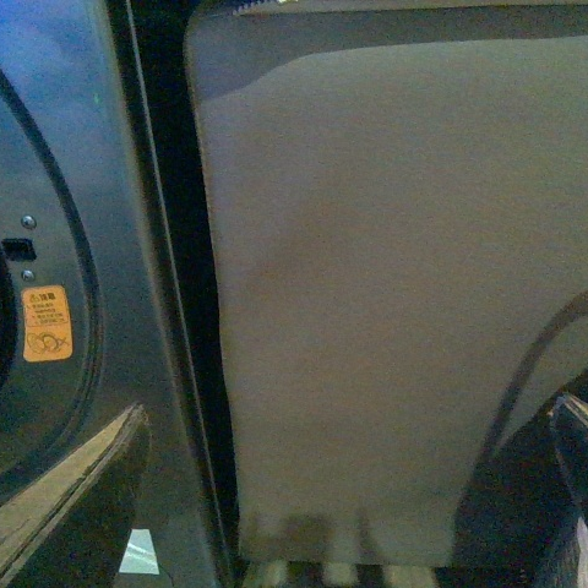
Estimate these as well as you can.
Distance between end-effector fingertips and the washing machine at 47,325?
Distance is 29.3 cm.
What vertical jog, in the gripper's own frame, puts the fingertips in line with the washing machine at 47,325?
Shift 11.1 cm down.
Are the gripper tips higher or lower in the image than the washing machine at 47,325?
In the image, the gripper tips appear lower than the washing machine at 47,325.
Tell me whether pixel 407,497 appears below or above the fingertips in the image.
In the image, pixel 407,497 is below the fingertips.
